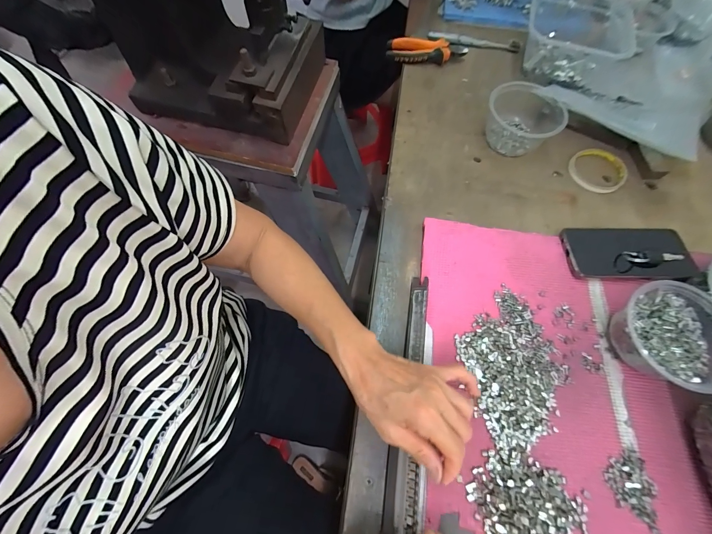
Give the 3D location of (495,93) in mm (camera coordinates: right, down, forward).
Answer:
(218, -272, 471)

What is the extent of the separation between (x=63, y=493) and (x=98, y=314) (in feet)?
0.407

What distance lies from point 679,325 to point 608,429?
0.144m

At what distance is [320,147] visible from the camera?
82.0 cm

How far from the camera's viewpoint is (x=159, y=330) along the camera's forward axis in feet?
0.762

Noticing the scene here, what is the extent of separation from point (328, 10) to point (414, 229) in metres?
0.667

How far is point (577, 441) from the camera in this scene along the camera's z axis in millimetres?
325

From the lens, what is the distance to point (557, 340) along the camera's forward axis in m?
0.366

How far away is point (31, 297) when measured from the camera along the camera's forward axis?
0.162 m

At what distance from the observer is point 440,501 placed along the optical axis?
0.300 m

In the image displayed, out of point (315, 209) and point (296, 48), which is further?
point (315, 209)

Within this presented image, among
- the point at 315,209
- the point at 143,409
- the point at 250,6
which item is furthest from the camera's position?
the point at 315,209

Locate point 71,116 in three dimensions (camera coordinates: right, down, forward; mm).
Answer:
(-161, -85, 171)

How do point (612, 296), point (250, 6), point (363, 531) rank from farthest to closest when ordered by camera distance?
point (250, 6), point (612, 296), point (363, 531)

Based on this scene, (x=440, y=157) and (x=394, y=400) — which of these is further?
(x=440, y=157)

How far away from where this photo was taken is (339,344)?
30.3cm

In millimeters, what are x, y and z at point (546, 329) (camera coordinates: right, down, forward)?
(235, 76, 371)

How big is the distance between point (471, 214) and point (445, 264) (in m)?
0.103

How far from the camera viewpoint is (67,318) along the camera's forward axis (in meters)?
0.177

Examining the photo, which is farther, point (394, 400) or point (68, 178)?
point (394, 400)

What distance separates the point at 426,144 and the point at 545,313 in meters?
0.314

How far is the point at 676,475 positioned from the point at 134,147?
0.575 m

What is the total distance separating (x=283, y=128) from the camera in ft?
1.654
